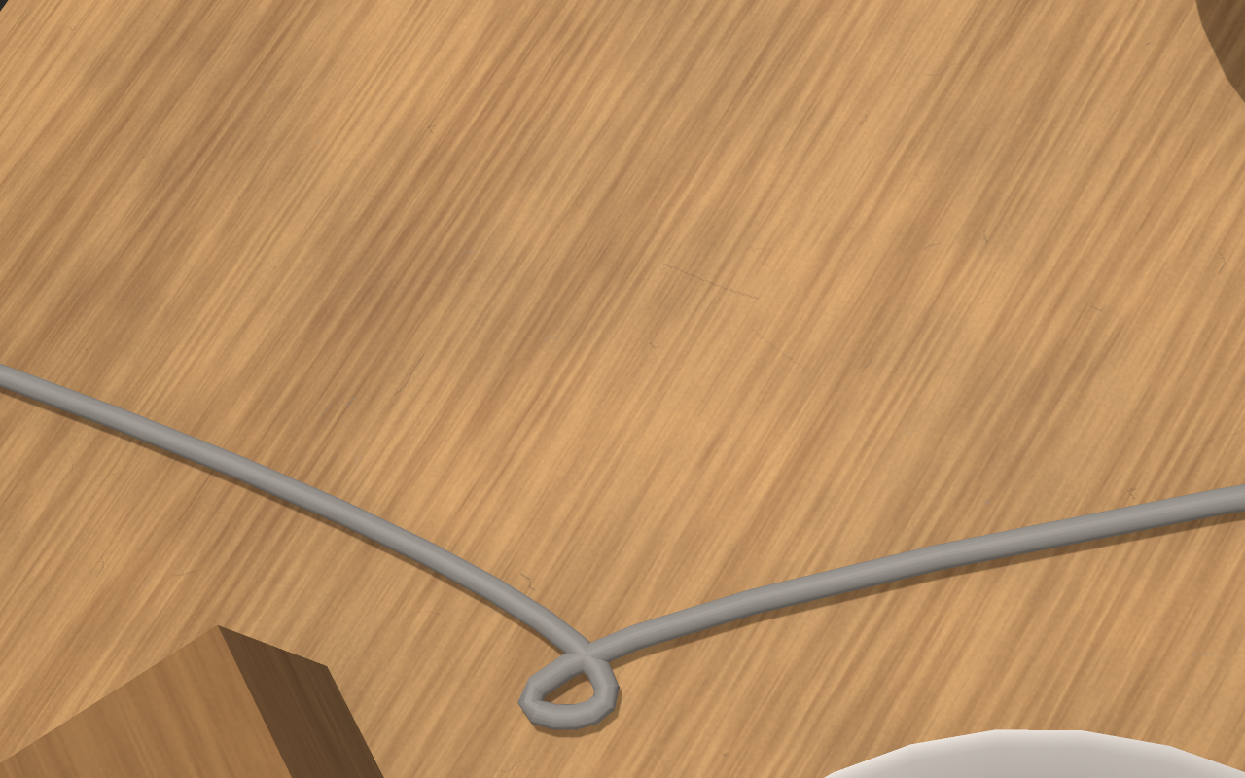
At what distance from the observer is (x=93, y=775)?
267mm

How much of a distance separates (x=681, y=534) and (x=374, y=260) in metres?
0.09

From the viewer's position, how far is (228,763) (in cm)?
26.3

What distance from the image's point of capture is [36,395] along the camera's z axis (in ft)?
1.13

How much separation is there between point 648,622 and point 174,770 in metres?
0.09

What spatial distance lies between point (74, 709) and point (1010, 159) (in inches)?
8.75

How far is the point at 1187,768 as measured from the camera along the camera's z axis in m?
0.27

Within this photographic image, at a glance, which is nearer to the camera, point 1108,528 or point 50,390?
point 1108,528

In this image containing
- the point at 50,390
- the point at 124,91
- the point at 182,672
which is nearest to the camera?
the point at 182,672

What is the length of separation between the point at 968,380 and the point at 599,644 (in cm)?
8.8

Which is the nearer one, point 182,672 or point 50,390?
point 182,672

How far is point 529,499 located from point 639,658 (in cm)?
4.0

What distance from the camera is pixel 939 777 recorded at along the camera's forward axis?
0.899 feet

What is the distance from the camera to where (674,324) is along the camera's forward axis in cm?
32.6

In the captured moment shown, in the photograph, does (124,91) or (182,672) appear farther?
(124,91)

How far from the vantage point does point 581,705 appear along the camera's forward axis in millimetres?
301

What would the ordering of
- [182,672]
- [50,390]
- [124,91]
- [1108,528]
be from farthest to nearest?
1. [124,91]
2. [50,390]
3. [1108,528]
4. [182,672]

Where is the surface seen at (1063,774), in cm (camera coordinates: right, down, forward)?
(7.5, 6.6, 27.1)

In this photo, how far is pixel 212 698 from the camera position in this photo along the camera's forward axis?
0.875ft

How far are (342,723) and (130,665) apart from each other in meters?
0.05

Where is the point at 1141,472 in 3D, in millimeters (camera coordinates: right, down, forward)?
(98, 16, 298)

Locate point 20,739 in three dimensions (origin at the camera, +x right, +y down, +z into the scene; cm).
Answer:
(-12.4, 7.2, 32.6)

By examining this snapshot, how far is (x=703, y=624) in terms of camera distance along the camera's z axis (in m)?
0.30
